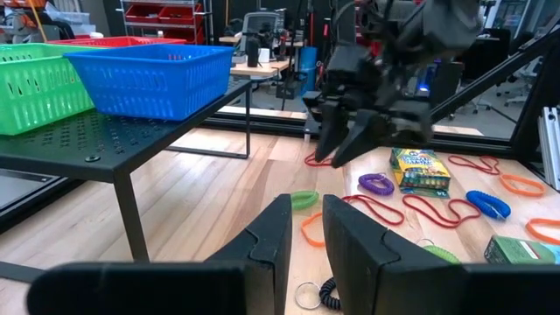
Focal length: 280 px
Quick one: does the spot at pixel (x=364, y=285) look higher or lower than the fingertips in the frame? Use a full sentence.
The spot at pixel (x=364, y=285) is lower in the frame.
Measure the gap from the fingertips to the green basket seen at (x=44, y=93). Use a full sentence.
The green basket seen at (x=44, y=93) lies roughly 256 millimetres from the fingertips.
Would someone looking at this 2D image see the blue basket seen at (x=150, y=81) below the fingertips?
No.
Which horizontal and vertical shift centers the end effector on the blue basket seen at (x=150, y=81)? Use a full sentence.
To face the blue basket seen at (x=150, y=81) head-on, the hand should translate 124 millimetres to the left and 36 millimetres up.
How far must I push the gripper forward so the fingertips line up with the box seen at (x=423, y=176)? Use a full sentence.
The approach-axis offset between the TCP and the box seen at (x=423, y=176) is 300 millimetres.
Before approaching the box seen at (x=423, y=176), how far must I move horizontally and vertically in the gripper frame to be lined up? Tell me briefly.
You'd move 203 millimetres to the right and 115 millimetres down.
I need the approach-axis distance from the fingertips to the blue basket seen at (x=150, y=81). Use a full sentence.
Looking down the gripper's axis, the fingertips are behind the blue basket seen at (x=150, y=81) by 154 millimetres.
